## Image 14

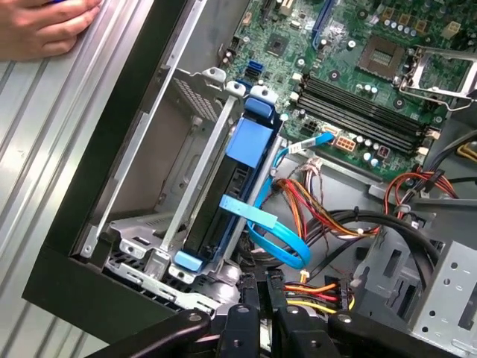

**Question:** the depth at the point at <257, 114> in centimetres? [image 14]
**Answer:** 18.7 centimeters

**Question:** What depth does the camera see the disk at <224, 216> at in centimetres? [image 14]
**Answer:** 18.9 centimeters

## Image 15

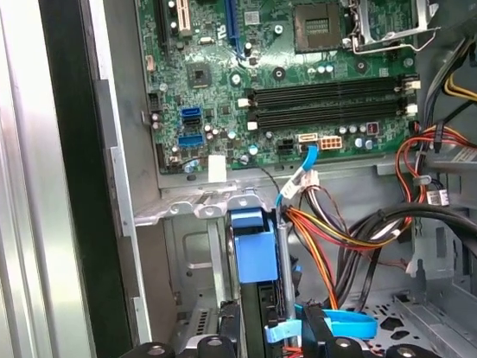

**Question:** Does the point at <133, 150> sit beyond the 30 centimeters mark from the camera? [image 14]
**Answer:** no

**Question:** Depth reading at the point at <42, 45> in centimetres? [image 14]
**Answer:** 34.0 centimeters

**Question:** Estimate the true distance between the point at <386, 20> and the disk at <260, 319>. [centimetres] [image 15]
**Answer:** 28.2 centimeters

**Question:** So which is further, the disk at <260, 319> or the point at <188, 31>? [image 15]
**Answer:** the point at <188, 31>

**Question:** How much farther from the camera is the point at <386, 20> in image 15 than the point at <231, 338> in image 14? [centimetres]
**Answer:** 21.8 centimeters

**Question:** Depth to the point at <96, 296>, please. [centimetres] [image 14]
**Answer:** 17.3 centimeters

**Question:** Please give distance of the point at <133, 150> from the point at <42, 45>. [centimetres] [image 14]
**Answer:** 26.9 centimeters

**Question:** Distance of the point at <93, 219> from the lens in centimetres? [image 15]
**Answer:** 16.6 centimeters

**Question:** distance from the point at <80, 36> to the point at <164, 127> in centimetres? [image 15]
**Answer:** 16.0 centimeters

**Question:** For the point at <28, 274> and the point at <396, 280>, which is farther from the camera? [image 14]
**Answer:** the point at <28, 274>

